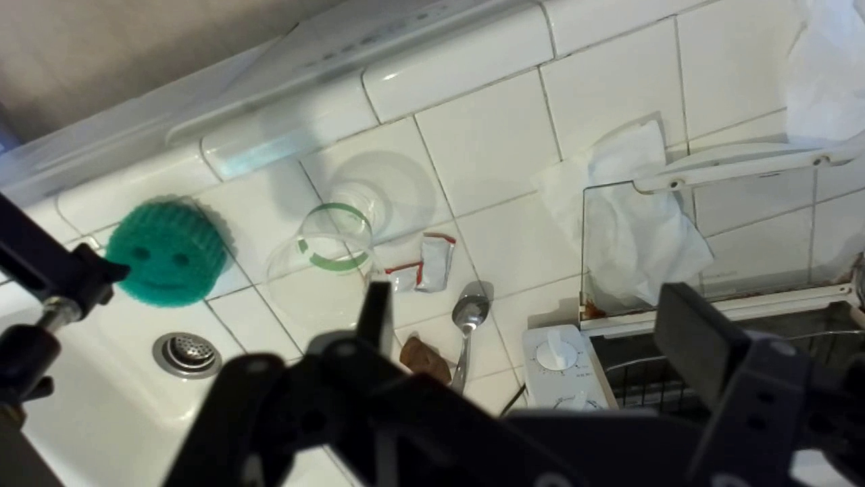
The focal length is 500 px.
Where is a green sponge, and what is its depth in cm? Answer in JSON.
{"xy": [166, 242], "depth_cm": 44.0}
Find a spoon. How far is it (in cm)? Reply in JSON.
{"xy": [470, 313], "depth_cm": 52.1}
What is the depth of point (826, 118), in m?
0.424
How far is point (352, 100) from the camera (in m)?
0.418
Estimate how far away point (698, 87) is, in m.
0.423
